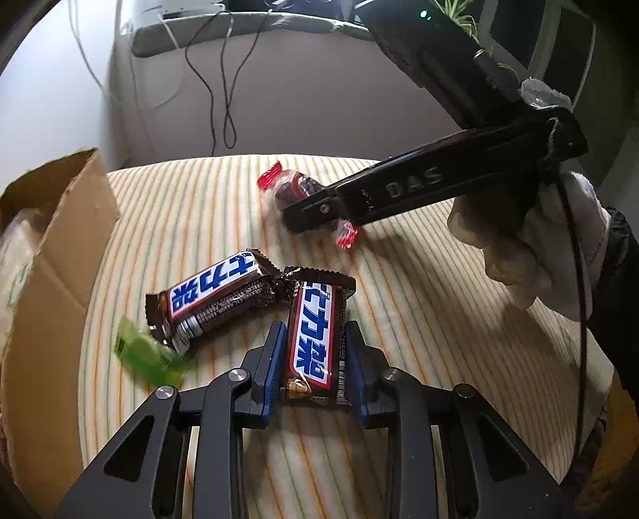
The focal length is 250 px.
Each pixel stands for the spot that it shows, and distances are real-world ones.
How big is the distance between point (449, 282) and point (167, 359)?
0.197m

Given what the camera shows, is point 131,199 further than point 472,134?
Yes

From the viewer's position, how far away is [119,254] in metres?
0.137

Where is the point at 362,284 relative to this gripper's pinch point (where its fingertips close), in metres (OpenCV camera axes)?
(0.032, -0.022, 0.028)

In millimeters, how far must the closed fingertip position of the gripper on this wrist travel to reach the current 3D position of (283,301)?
24

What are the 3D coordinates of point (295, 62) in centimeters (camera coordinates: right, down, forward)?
(-3.8, -41.5, 37.8)

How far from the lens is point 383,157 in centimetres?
61.5

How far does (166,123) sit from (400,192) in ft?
1.881

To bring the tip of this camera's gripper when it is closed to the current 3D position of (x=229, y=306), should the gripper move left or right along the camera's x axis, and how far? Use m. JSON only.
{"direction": "left", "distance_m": 0.042}

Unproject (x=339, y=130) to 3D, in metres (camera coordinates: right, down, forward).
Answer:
(0.061, -0.323, 0.529)

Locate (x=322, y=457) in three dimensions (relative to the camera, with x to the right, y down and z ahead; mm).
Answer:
(4, 91, 90)

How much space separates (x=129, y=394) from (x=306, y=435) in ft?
0.309

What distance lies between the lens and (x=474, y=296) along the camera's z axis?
0.555ft

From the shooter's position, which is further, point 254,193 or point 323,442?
point 254,193

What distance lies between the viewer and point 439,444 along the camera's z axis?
0.093 meters

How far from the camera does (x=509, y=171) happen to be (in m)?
0.060

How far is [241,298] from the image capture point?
12.0 cm

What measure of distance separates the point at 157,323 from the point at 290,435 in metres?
0.086

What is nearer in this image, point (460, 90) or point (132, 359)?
point (460, 90)

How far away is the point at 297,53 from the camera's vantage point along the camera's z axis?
36.2cm

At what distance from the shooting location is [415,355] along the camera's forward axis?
0.433 feet

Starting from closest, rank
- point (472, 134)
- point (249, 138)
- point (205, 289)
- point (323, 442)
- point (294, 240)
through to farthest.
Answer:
point (472, 134) < point (323, 442) < point (205, 289) < point (294, 240) < point (249, 138)

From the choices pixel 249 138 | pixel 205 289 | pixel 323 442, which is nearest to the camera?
pixel 323 442

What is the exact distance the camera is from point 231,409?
0.061 meters

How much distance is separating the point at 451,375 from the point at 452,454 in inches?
3.54

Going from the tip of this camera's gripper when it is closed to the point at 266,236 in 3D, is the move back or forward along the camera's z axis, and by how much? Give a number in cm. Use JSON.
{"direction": "forward", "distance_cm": 3.8}

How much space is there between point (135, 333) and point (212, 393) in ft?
0.236
